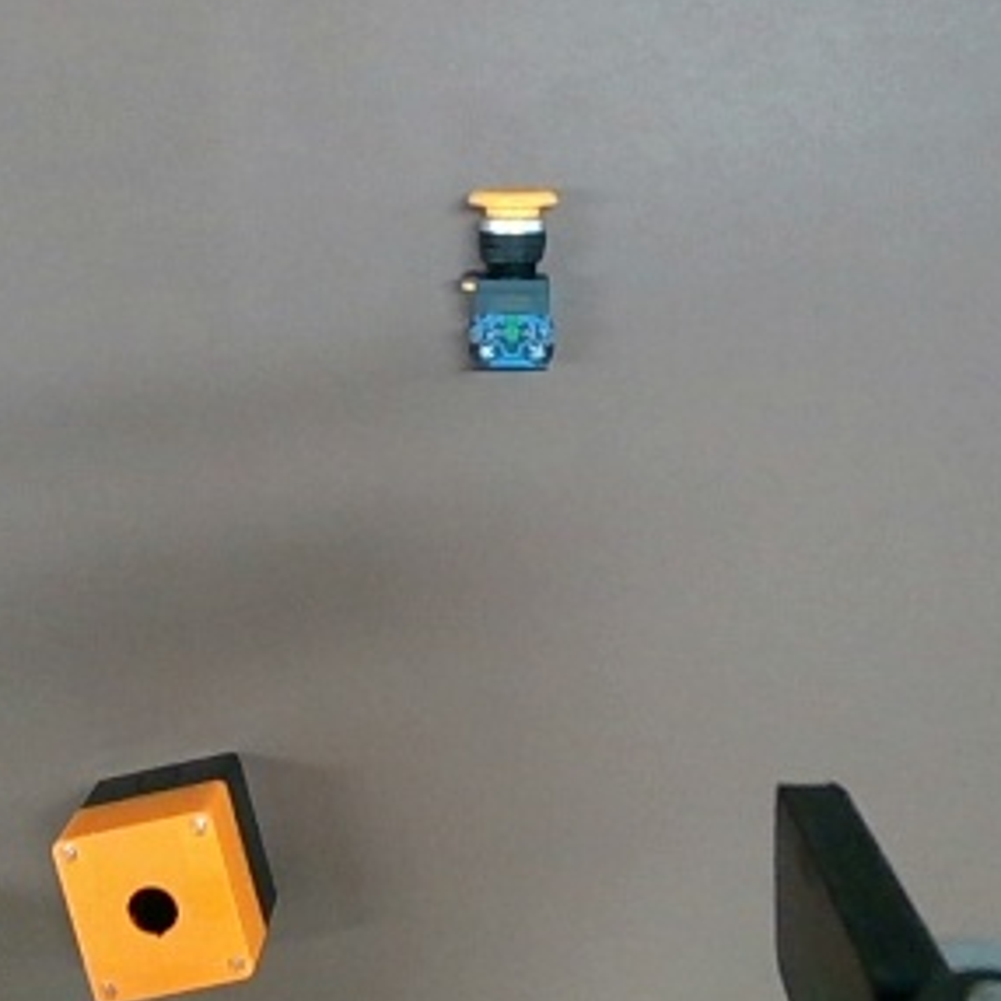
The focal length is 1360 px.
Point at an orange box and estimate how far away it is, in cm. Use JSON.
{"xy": [166, 876], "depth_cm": 57.7}
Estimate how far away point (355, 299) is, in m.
0.610
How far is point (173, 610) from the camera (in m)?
0.628
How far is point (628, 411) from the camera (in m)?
0.611
